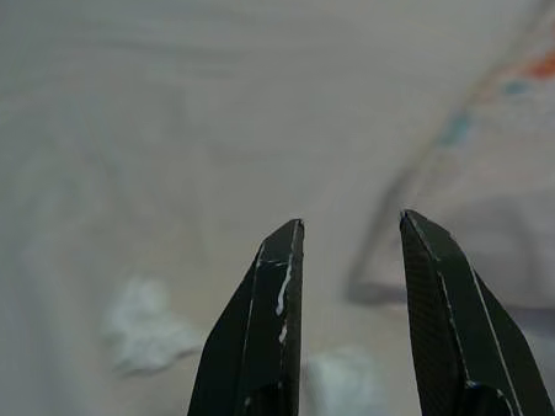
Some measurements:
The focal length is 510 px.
Would a 5 inches slot accommodate the tissues widthwise? (yes/no) Yes.
Say the depth of the tissues. Give it in inches. Roughly is fine. About 14 inches.
